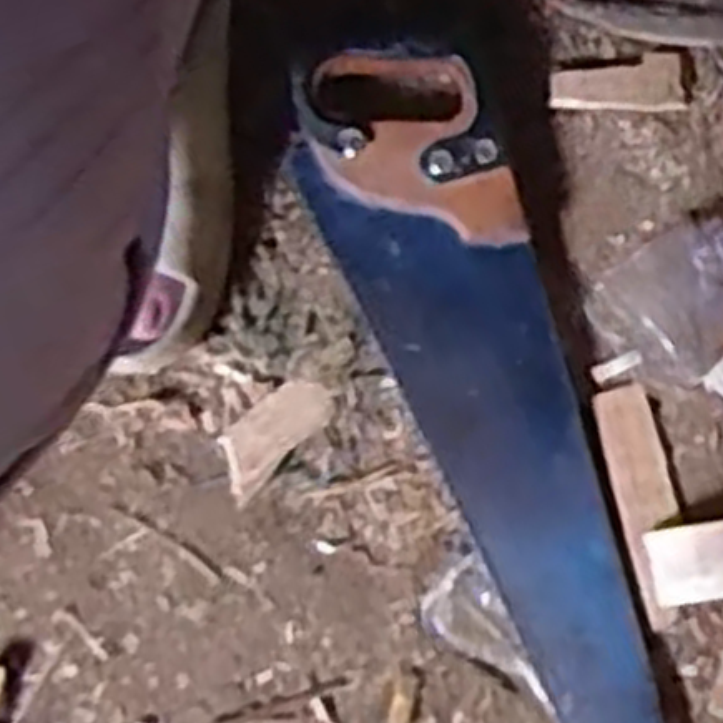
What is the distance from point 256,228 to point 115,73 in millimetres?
350

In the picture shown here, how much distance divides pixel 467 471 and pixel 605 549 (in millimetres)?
86

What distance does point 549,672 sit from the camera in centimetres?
69.2

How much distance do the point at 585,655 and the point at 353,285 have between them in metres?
0.24

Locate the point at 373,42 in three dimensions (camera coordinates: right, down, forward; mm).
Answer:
(6, -188, 728)

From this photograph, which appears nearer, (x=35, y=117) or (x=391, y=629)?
(x=35, y=117)

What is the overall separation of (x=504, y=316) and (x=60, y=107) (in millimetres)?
377

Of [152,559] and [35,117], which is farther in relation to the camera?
[152,559]

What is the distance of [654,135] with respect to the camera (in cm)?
72.2

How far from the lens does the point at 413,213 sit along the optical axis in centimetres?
71.3

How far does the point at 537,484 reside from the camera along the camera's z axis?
2.282 ft

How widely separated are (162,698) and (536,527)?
0.22 m

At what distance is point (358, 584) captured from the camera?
0.71 metres

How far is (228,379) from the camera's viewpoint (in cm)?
72.9

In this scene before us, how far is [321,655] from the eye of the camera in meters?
0.71

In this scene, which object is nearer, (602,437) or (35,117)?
(35,117)

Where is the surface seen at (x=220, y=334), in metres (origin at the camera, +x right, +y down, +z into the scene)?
(-0.079, -0.016, 0.733)

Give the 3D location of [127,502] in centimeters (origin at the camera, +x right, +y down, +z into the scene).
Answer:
(-12.7, 7.5, 73.2)

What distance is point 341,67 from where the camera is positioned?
723 millimetres

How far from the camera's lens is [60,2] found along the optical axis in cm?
37.8

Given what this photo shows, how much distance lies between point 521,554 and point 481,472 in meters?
0.05
